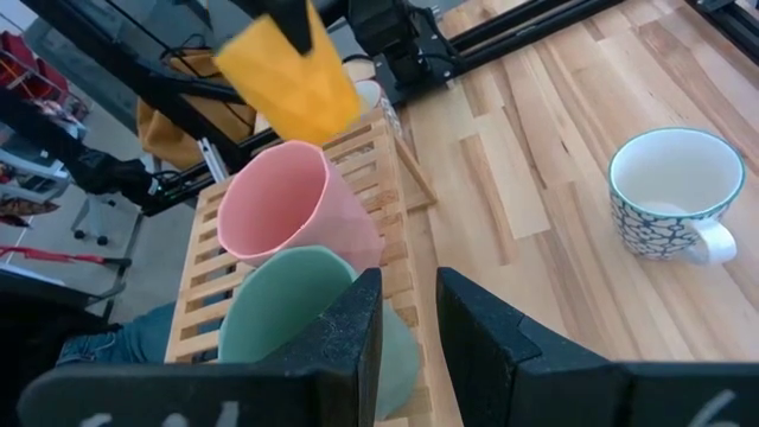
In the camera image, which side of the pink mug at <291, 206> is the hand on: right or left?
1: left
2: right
2

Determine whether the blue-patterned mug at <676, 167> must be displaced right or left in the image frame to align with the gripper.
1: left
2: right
1

